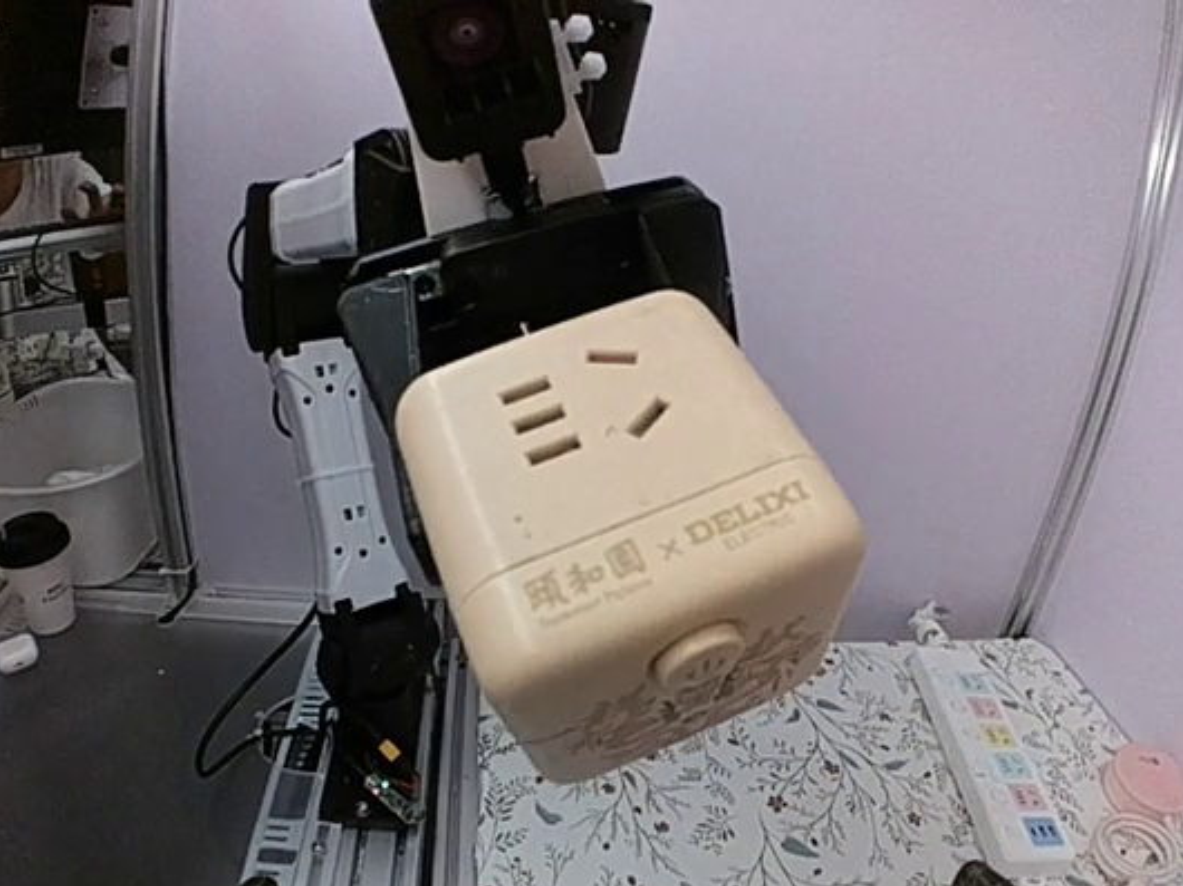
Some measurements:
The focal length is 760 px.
(1) After rotating the image 180 degrees, is the white power strip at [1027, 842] on the right or left of the beige cube plug adapter?
Solution: left
(2) Drawing a vertical line through the beige cube plug adapter, how many of the white power strip and the beige cube plug adapter lie strictly to its right in the picture: one or none?
Solution: one
(3) If a sonar at the camera pinged, whose echo would come back first, the white power strip or the beige cube plug adapter?
Solution: the beige cube plug adapter
(4) If this scene were split into depth-ordered layers for compositing, would the layer for the white power strip sit above the layer for the beige cube plug adapter?
Solution: no
